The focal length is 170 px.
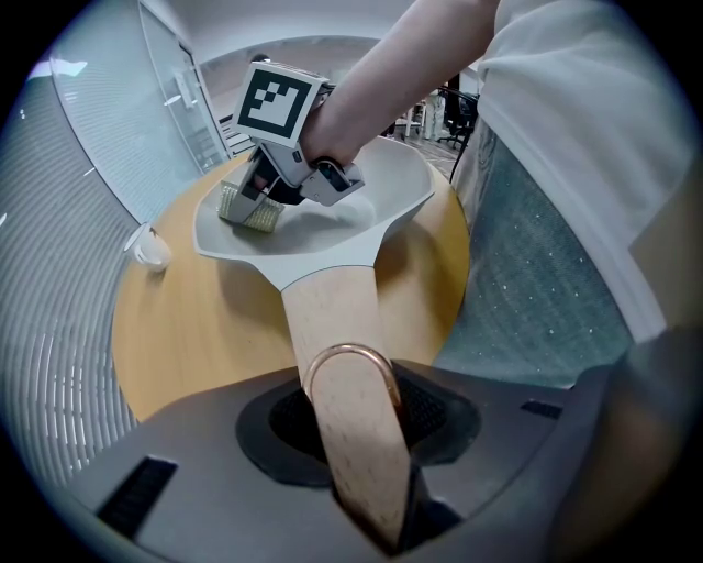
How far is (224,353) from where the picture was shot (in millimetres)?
157

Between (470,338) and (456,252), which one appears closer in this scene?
(470,338)

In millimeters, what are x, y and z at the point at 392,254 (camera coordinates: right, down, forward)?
(49, -32, 213)

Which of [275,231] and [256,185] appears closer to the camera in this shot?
[256,185]

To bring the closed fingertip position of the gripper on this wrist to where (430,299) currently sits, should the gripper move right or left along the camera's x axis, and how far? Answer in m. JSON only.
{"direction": "right", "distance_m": 0.077}

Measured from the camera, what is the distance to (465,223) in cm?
23.5

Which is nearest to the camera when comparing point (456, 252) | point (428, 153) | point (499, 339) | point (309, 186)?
point (499, 339)

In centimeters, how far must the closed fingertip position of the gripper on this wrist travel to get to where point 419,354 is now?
7.3

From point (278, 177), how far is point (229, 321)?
0.593 ft

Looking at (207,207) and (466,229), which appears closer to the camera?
(207,207)

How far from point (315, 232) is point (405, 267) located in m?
0.14

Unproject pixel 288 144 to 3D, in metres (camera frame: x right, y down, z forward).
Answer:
(-0.055, -0.111, 0.109)

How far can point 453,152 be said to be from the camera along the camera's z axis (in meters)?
2.28

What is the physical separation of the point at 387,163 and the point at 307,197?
0.16m

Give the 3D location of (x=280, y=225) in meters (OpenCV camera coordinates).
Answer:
(-0.119, -0.085, 0.245)

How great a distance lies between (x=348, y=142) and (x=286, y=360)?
0.23m

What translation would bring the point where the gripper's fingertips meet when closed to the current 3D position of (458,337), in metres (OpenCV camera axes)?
(0.103, 0.009, 0.047)

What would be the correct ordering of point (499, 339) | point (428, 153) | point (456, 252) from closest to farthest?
point (499, 339)
point (456, 252)
point (428, 153)

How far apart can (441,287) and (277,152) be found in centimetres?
22.2

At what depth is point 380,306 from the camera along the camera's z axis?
0.587 ft

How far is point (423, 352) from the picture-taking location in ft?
0.50

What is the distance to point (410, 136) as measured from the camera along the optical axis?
2.67 meters

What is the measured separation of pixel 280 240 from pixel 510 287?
0.910ft

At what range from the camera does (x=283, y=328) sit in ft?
0.56

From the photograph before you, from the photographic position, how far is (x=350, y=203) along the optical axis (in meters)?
0.27

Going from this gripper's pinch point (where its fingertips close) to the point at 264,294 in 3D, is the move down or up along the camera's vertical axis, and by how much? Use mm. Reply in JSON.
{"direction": "up", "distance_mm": 35}

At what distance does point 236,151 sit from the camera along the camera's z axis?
2363 mm
